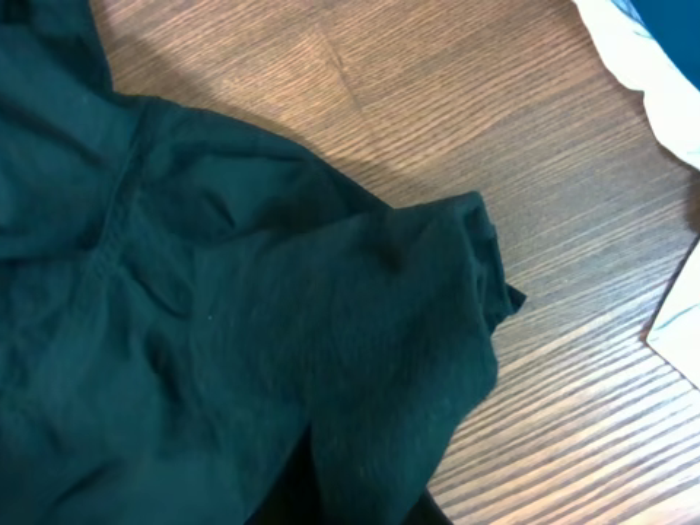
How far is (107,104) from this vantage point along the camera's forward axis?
26.6 centimetres

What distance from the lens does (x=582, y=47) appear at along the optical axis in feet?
0.840

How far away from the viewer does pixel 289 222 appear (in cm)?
26.1

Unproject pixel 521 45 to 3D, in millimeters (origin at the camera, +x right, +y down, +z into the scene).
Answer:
(95, -120, 259)

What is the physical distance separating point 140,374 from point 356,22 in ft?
0.770

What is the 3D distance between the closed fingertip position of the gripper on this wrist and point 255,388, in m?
0.172

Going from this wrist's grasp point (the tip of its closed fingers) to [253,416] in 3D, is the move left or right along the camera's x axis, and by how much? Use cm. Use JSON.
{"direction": "left", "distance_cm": 5.4}

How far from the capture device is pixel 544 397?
0.260m

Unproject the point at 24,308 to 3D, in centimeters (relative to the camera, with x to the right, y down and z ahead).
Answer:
(-18.9, 2.7, 27.5)

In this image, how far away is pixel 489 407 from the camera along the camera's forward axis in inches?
10.36

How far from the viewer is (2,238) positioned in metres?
0.270

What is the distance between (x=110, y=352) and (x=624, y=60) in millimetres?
325

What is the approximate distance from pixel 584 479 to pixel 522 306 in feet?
0.333

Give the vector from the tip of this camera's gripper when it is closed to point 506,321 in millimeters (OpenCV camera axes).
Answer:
(86, -2, 167)

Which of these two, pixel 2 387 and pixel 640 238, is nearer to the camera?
pixel 640 238

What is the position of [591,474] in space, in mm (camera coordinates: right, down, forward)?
(134, 118, 259)

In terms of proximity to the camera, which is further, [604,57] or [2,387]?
[2,387]

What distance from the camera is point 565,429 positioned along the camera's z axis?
26.0cm

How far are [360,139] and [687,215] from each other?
183 mm

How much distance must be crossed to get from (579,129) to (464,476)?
0.203 metres

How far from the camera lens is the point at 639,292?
255mm

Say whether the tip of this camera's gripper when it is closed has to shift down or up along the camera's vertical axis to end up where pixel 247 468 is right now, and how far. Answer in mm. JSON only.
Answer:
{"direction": "down", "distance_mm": 83}

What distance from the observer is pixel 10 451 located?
0.907 ft
